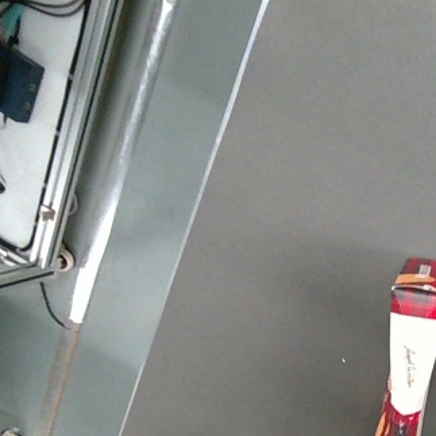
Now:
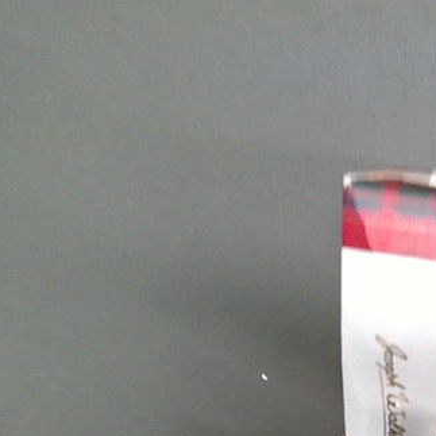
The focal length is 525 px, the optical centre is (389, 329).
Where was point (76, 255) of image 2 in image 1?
[246, 295]
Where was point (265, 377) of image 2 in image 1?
[344, 360]
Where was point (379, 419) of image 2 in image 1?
[404, 376]
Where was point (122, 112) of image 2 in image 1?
[275, 225]
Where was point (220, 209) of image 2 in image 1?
[324, 273]
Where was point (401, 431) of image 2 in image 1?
[413, 380]
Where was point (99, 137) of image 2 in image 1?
[262, 236]
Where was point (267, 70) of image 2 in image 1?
[350, 207]
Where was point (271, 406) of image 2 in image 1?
[348, 376]
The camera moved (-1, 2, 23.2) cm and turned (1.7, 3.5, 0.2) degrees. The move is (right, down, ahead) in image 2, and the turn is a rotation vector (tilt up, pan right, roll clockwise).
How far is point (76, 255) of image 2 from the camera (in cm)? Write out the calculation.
Same point in image 1: (246, 295)
Lens distortion: small
Corrected for the turn = (246, 295) rotated by (-1.7, -3.5, -0.2) degrees = (211, 311)
Parallax in x = 211 - 76 = 135 px
Pixels from centre = 211 - 389 = -178 px
Depth = (focal length · move right - pixels from centre · move ahead) / parallax = (525 · (-1) - (-178) · 23.2) / 135 = (-525 - (-4129.6)) / 135 = 3604.6 / 135 = 26.7 cm
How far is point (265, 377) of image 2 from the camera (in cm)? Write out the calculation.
Same point in image 1: (344, 360)
Lens distortion: small
Corrected for the turn = (344, 360) rotated by (-1.7, -3.5, -0.2) degrees = (311, 376)
Parallax in x = 311 - 265 = 46 px
Pixels from centre = 311 - 389 = -78 px
Depth = (focal length · move right - pixels from centre · move ahead) / parallax = (525 · (-1) - (-78) · 23.2) / 46 = (-525 - (-1809.6)) / 46 = 1284.6 / 46 = 27.9 cm
